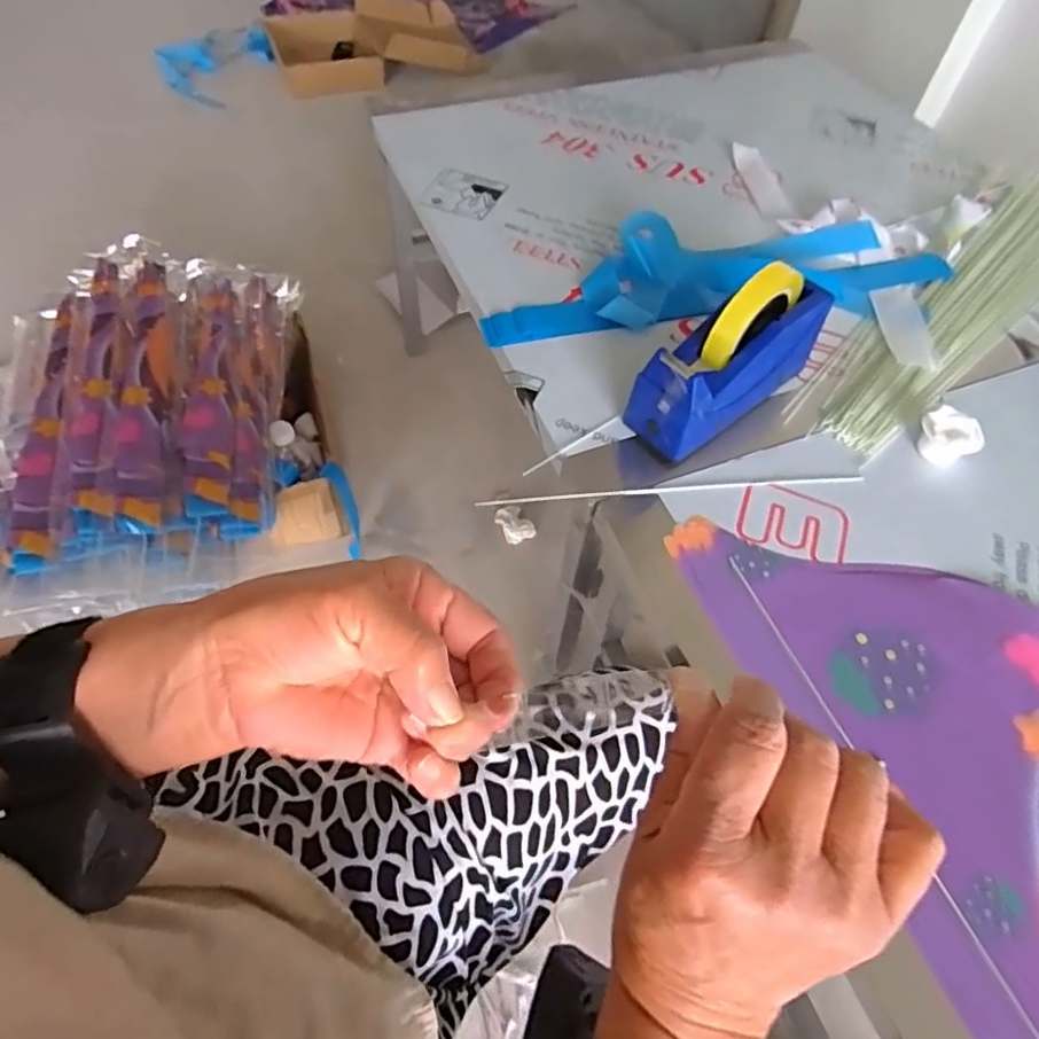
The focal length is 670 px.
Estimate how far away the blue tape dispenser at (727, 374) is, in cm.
61.8
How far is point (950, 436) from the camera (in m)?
0.613
